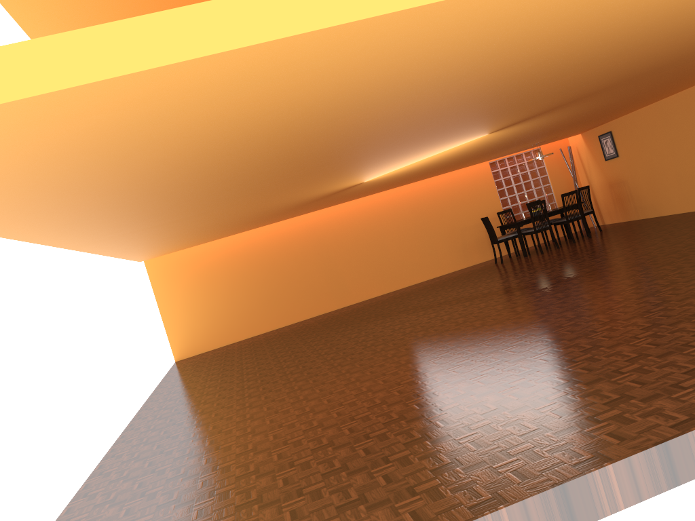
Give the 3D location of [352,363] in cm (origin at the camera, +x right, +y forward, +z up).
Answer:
(4, 529, -91)

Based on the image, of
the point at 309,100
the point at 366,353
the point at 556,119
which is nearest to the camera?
the point at 309,100

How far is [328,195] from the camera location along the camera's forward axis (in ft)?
26.0

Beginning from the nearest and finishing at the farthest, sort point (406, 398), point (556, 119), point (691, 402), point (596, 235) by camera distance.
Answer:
point (691, 402)
point (406, 398)
point (556, 119)
point (596, 235)

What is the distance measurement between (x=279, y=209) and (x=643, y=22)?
523cm

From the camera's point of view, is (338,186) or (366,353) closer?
(366,353)

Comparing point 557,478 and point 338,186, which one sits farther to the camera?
point 338,186

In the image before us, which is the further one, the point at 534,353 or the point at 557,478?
the point at 534,353

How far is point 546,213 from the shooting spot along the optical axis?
9.45 m

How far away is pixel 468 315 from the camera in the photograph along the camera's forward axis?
5961 mm

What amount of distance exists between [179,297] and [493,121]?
6336 millimetres

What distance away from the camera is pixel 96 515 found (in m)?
3.28

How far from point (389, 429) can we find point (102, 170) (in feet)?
6.52

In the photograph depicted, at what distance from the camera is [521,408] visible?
2941mm

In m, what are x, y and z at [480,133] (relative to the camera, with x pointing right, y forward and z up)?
(1.38, 6.25, 1.31)

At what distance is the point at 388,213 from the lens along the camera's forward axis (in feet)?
35.0

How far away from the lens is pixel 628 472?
6.99 feet

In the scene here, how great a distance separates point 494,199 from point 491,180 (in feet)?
1.20

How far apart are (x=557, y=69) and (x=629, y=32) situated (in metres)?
0.54

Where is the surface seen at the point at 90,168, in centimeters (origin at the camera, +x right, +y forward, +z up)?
(-122, 286, 44)

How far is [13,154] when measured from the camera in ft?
7.56

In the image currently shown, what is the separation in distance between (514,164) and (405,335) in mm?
6340

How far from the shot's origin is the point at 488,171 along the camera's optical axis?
1104 centimetres
